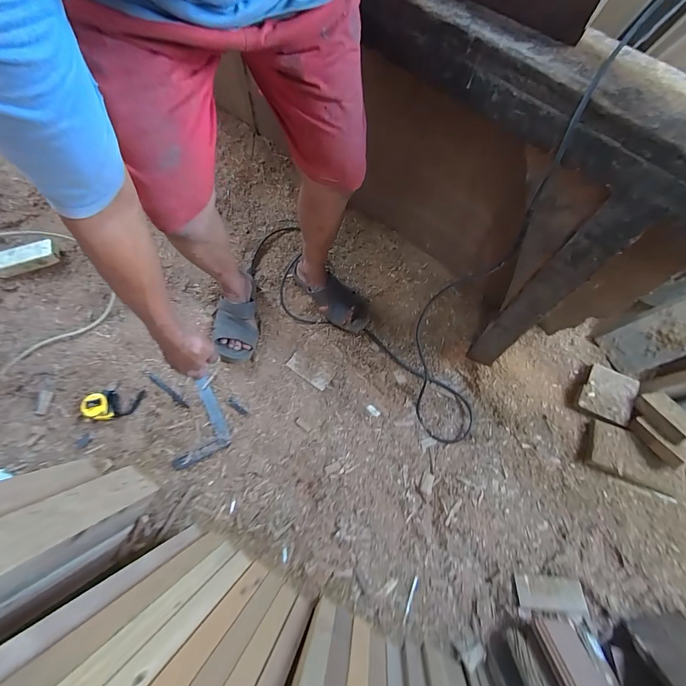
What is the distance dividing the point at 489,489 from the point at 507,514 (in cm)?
6.3

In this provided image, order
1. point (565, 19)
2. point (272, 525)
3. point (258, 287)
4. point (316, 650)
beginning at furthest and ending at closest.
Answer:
point (258, 287)
point (272, 525)
point (316, 650)
point (565, 19)

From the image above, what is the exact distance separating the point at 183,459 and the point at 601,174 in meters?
0.94

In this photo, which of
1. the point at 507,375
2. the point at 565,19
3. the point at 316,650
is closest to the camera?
the point at 565,19

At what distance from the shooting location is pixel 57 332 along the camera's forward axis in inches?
34.52

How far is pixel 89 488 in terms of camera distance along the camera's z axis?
0.64 metres

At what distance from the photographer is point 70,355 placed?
2.809ft

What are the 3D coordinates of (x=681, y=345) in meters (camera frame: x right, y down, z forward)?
(0.792, 0.006, 0.785)

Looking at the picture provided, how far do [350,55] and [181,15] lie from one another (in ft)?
0.74

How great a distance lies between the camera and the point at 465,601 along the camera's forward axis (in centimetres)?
70.9

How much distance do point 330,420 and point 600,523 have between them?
656mm

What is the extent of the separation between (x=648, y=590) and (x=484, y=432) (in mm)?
426

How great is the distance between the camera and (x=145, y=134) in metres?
0.44

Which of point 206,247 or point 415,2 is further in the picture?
point 206,247

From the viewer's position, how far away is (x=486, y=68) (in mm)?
479

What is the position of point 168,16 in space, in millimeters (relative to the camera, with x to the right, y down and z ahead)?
(-199, -371, 380)

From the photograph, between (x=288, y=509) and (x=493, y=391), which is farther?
(x=493, y=391)

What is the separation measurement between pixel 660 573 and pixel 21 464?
4.635ft

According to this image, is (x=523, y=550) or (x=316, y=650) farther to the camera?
(x=523, y=550)

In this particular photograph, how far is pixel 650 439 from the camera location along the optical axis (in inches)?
31.16

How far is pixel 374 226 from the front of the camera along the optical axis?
1061mm

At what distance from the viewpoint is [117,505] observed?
638 millimetres

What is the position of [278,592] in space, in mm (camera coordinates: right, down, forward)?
(-128, 491, 664)
